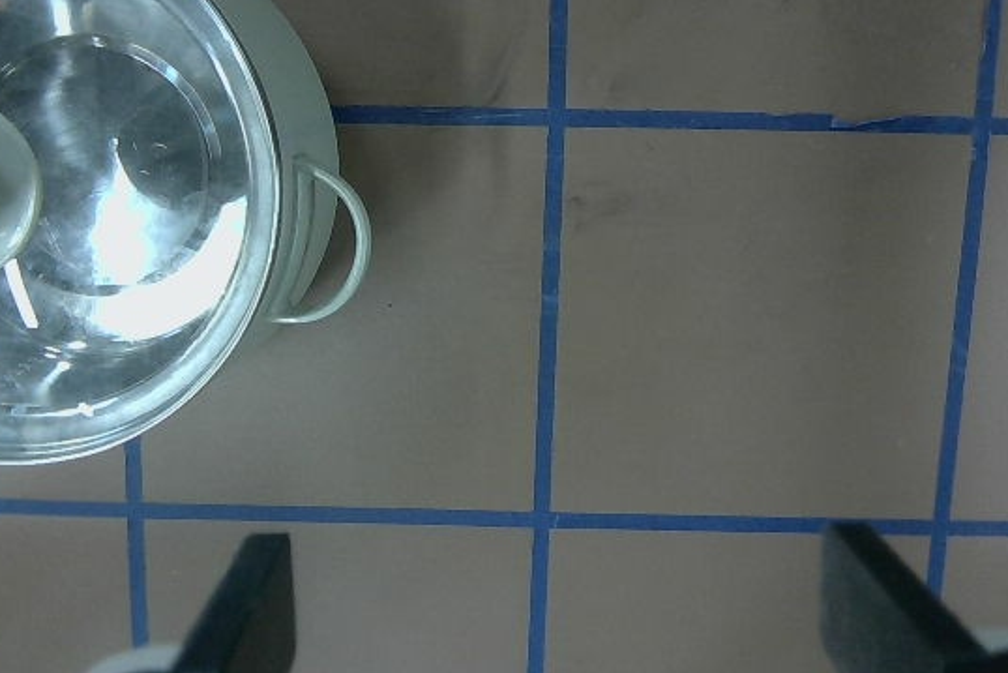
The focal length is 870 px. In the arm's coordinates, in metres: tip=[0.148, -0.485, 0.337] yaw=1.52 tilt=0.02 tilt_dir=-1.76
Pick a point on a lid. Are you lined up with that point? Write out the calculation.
Lid: at (79, 160)
Going straight down, the gripper lands at: (521, 272)
Gap right in the picture ≈ -0.199 m
Gap up in the picture ≈ 0.071 m
Picture right, in the arm's axes = (cos(yaw), sin(yaw)) = (cos(1.52), sin(1.52)) = (0.051, 0.999)
Picture up, in the arm's axes = (-sin(yaw), cos(yaw)) = (-0.999, 0.051)
Move = gap right * picture right + gap up * picture up = -0.199 * (0.051, 0.999) + 0.071 * (-0.999, 0.051) = (-0.081, -0.195) m
Goal = tip + move = (0.148, -0.485) + (-0.081, -0.195) = (0.067, -0.680) m
Length of the move = sqrt((-0.081)^2 + (-0.195)^2) = 0.211 m
Lined up (within 0.02 m)? 0.211 >= 0.02, so no
